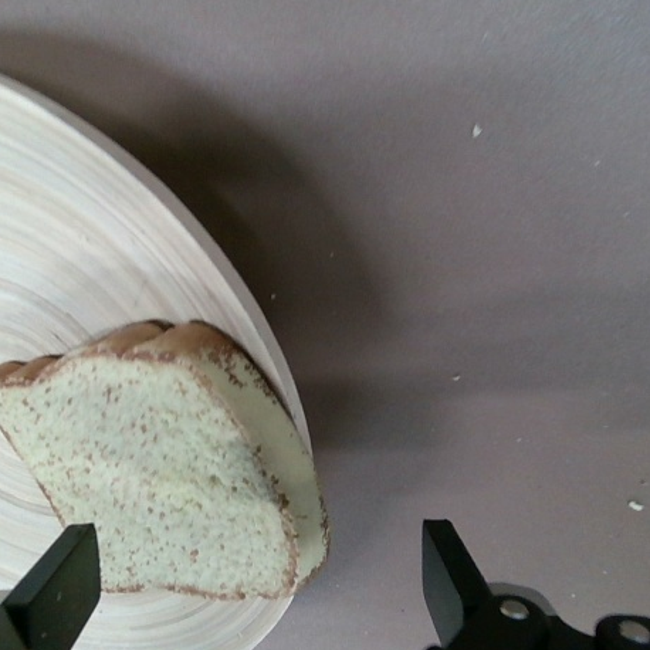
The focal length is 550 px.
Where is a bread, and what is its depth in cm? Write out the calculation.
Position in the image: (153, 434)
Edges: (93, 343), (256, 595)
Size in the image = sqrt((256 - 93)^2 + (595 - 343)^2) = 300 px
Physical size ≈ 10.5 cm
Distance = focal length * physical size / size in the image = 550 * 10.5 / 300 = 19.2 cm
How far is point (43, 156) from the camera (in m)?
0.176
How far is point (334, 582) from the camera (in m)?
0.264
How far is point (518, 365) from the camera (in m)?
0.194
